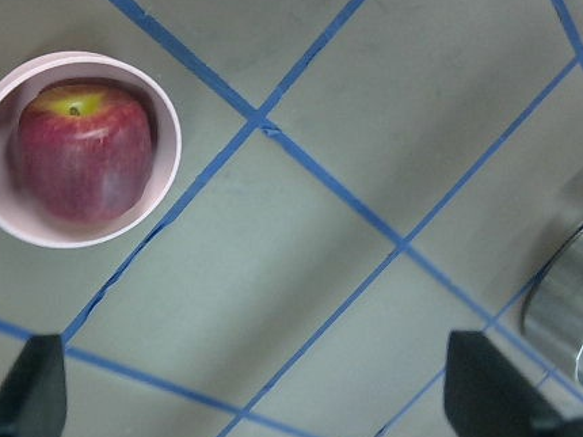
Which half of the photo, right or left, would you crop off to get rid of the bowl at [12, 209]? left
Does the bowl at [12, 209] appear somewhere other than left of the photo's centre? no
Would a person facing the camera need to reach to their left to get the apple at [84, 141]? no
